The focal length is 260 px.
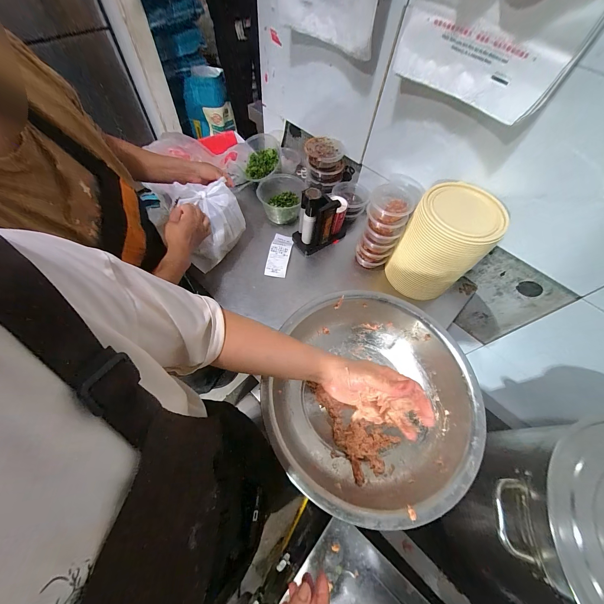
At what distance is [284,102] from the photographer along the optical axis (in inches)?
30.96

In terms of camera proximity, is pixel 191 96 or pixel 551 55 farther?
pixel 191 96

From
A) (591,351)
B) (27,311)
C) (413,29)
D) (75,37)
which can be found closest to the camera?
(27,311)

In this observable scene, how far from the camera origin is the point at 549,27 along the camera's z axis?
358 millimetres

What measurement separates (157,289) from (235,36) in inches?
67.56

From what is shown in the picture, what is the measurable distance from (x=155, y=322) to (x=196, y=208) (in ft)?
1.23

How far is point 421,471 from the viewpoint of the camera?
0.44 metres

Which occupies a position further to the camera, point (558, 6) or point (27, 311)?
point (558, 6)

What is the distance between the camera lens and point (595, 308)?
54.4cm

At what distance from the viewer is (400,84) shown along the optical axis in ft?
1.67

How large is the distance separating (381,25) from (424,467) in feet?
2.63

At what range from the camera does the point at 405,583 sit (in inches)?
18.95

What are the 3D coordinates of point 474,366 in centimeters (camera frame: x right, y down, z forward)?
(58.3, 21.8, 87.2)

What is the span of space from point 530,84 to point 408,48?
0.692ft

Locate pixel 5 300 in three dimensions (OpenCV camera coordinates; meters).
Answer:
(-0.166, -0.001, 0.145)

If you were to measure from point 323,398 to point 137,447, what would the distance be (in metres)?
0.38

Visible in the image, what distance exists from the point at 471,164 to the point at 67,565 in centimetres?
76.7

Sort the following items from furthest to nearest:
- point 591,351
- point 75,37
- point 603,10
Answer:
1. point 75,37
2. point 591,351
3. point 603,10

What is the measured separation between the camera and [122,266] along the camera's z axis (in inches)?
9.02

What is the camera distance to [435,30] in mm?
433

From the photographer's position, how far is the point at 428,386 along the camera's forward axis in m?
0.53

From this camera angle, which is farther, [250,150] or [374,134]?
[250,150]

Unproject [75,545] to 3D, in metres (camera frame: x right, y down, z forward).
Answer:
(-0.140, 0.150, 0.160)
